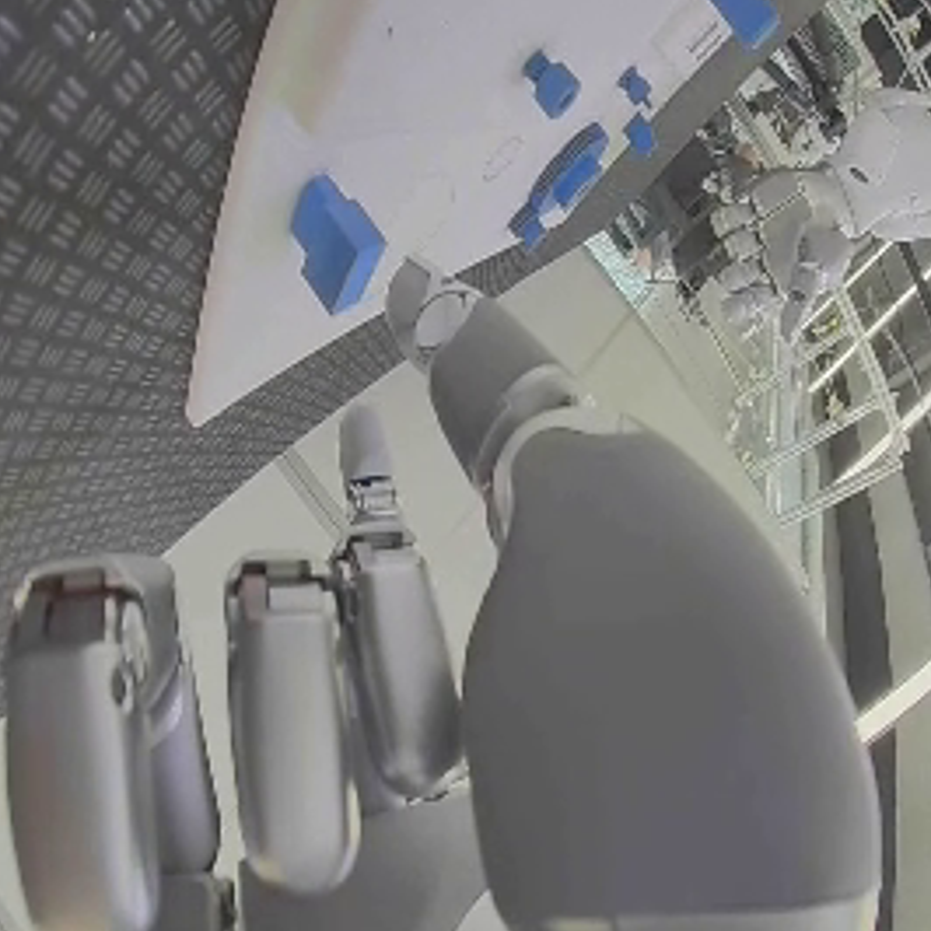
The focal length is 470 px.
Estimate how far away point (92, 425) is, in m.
0.114
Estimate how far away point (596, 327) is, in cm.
137.2
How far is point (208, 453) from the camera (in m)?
0.207
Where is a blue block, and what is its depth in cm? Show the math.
Position in the image: (337, 236)
Edges: (301, 274), (363, 212)
Apparent size = sqrt((363 - 301)^2 + (274 - 212)^2) = 88 px
Actual size: about 2.2 cm
Distance from the camera = focal length * actual size / apparent size = 470 * 2.2 / 88 = 11.8 cm
